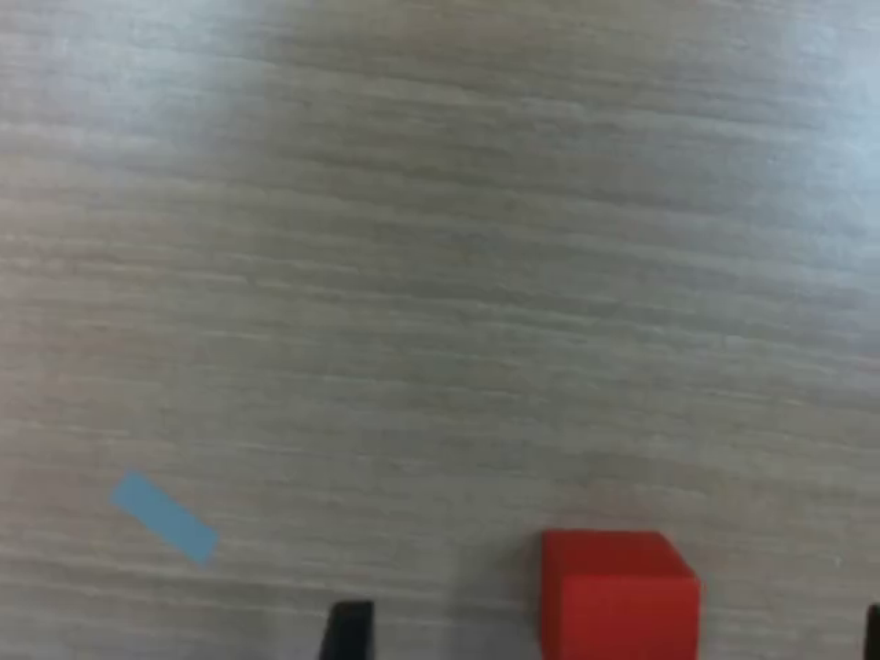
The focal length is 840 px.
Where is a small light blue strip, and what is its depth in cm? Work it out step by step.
Pixel: (165, 516)
Opposite edges: (120, 483), (212, 554)
Size in pixels = sqrt((212 - 120)**2 + (554 - 483)**2) = 116 px
Real size ~ 2.4 cm
Depth = focal length * real size / size in pixels = 840 * 2.4 / 116 = 17.4 cm
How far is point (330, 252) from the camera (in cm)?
16.9
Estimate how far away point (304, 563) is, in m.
0.176
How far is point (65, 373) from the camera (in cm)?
17.0
